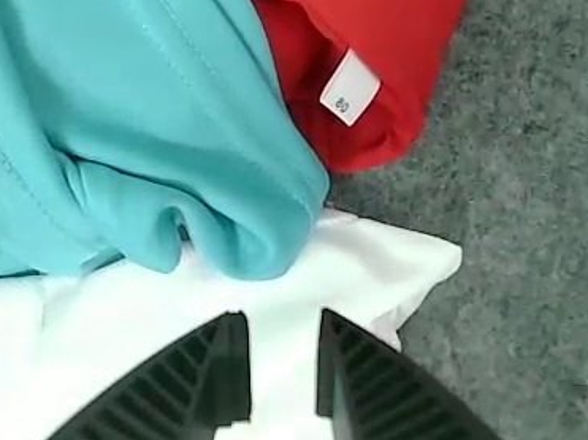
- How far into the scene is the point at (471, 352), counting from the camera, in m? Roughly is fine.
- The camera is 0.23 m from the point at (471, 352).
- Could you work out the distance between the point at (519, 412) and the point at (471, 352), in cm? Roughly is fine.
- Straight line: 3 cm.
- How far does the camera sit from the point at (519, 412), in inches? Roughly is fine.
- That's 9 in.
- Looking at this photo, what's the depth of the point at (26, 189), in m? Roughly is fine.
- I'd estimate 0.14 m.
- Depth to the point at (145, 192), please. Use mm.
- Somewhere near 147 mm.
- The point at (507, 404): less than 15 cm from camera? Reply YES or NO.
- NO
